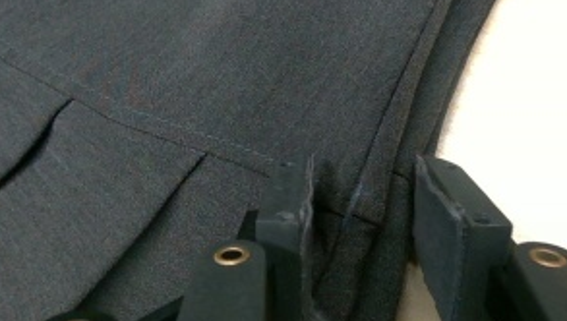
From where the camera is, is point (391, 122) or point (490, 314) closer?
point (490, 314)

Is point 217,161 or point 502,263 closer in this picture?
point 502,263

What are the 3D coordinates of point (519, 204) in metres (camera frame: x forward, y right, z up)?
(0.108, 0.064, -0.012)

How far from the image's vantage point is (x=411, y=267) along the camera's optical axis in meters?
0.090

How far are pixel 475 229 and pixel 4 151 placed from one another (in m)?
0.147

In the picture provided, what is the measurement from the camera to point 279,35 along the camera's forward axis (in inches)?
5.02

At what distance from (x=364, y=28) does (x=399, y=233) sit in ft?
0.199

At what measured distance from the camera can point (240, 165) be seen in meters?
0.108

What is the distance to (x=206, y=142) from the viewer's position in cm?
11.6

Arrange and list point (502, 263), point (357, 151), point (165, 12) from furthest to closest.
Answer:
point (165, 12) → point (357, 151) → point (502, 263)

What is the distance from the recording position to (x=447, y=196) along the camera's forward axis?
7.4 centimetres

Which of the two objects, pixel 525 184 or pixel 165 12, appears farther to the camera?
pixel 165 12

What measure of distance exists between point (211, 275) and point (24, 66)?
142mm

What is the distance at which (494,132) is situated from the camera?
11.5 cm

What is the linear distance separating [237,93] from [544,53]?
0.313 ft

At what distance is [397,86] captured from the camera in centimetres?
10.3

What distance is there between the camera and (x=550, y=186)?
4.20 inches

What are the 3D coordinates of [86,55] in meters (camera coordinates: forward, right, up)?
(0.157, -0.069, 0.038)

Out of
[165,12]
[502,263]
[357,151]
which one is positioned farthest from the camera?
[165,12]

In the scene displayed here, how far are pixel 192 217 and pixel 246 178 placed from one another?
16mm

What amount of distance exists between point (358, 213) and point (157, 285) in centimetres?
4.9

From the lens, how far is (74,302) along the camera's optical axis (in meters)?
0.104

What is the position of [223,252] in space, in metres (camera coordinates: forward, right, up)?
(0.071, -0.010, -0.015)
